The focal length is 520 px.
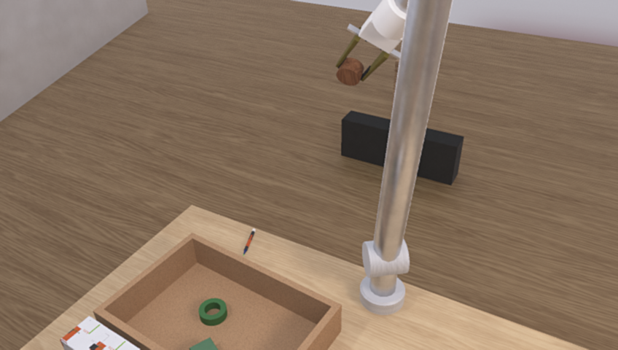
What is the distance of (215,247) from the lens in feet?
3.59

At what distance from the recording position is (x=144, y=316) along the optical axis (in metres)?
1.04

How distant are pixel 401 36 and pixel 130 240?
1.94 metres

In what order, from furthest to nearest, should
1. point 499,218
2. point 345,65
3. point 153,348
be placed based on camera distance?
point 499,218, point 345,65, point 153,348

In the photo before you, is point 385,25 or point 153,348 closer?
point 153,348

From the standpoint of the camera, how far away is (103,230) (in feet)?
8.43

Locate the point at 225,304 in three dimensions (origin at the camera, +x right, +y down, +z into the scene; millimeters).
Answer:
(-166, 258, 1034)

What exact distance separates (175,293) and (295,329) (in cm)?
27.0

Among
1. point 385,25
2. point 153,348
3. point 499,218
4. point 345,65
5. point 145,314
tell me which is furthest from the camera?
point 499,218

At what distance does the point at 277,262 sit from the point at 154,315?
28.1 cm

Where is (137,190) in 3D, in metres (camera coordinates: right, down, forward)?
(-0.940, 0.086, 2.842)

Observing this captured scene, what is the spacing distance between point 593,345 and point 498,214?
0.79m

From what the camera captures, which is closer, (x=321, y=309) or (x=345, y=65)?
(x=321, y=309)

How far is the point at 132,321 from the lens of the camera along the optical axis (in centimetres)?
102.8

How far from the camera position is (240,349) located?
967 mm

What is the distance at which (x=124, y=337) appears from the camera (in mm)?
932

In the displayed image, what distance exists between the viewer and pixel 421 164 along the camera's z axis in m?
2.84

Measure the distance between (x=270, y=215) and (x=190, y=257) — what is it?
1505mm

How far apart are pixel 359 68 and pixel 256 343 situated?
0.61 meters

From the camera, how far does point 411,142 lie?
761mm

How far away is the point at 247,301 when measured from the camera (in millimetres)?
1064

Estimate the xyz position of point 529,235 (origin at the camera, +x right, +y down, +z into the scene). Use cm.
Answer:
(104.9, 29.0, 246.9)

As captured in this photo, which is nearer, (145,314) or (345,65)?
(145,314)
